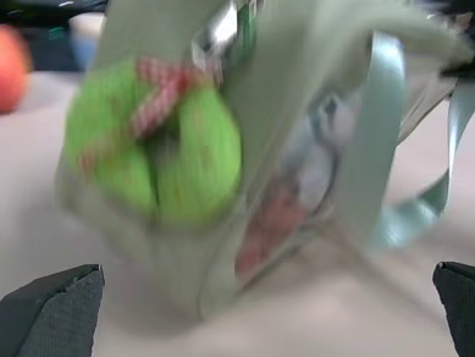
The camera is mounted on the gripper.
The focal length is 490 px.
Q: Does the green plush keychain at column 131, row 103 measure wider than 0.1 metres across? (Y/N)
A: N
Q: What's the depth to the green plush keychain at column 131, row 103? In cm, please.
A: 15.9
